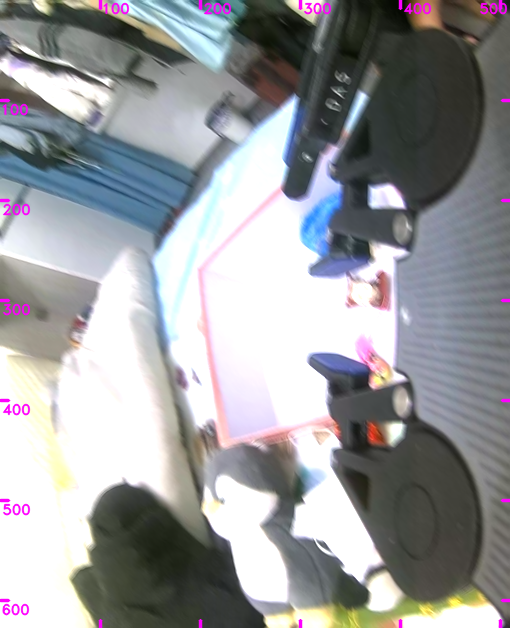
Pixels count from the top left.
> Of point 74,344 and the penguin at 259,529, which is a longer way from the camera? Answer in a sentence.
Between point 74,344 and the penguin at 259,529, the more distant from the lens is point 74,344.
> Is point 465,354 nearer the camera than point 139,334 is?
Yes.
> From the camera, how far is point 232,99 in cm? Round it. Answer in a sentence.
Point 232,99 sits 174 cm from the camera.
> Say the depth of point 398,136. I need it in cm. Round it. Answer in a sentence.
Point 398,136 has a depth from the camera of 5 cm.
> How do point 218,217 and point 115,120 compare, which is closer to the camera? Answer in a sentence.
Comparing how far point 218,217 and point 115,120 are from the camera, the nearer is point 218,217.
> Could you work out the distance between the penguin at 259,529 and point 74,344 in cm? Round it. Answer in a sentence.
The penguin at 259,529 and point 74,344 are 186 cm apart.
